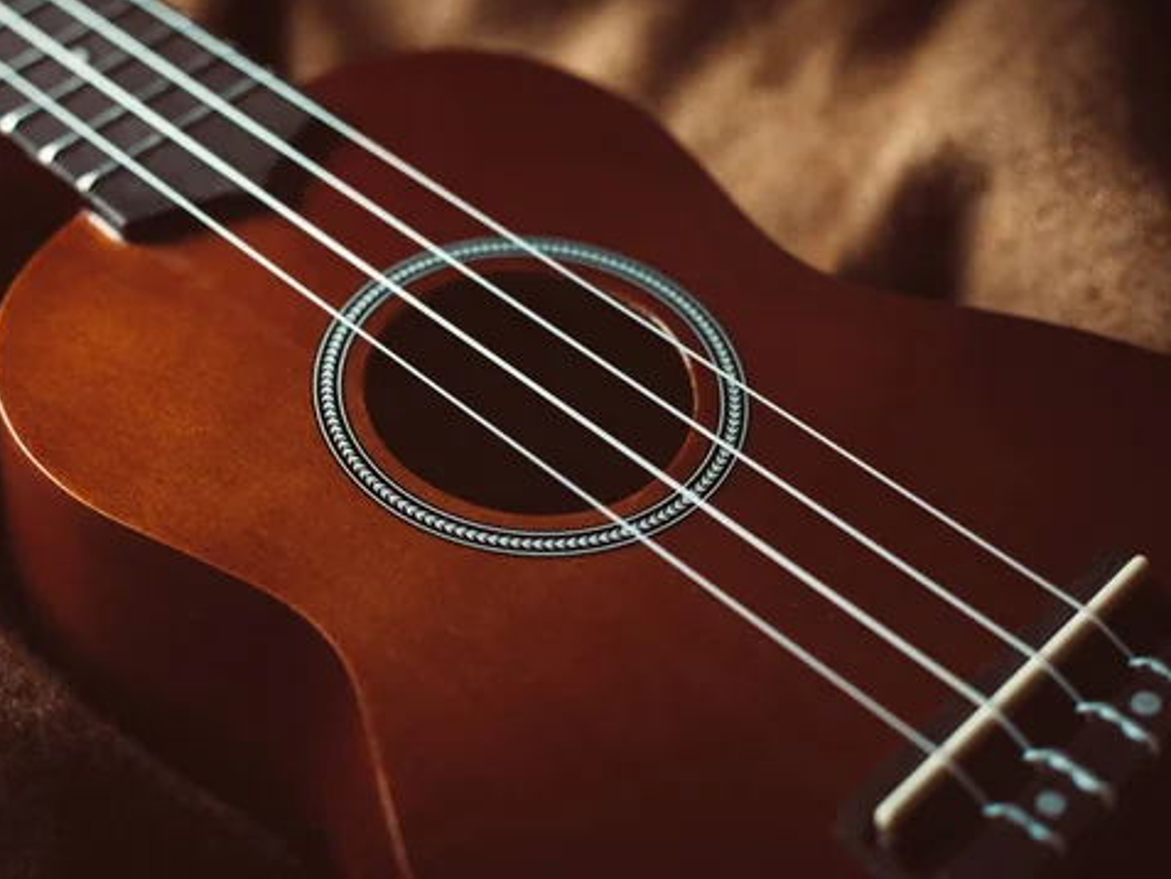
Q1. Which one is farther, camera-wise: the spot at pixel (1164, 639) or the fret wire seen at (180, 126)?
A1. The fret wire seen at (180, 126), by depth.

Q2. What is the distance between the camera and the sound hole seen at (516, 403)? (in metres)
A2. The camera is 0.394 m from the sound hole seen at (516, 403).

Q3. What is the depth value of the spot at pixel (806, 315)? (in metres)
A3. I'd estimate 0.361 m.

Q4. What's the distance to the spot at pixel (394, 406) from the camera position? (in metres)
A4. Estimated at 0.375 m.

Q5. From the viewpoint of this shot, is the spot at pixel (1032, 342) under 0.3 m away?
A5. No.

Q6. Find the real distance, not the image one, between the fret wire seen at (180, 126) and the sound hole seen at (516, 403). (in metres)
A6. Somewhere around 0.075 m.

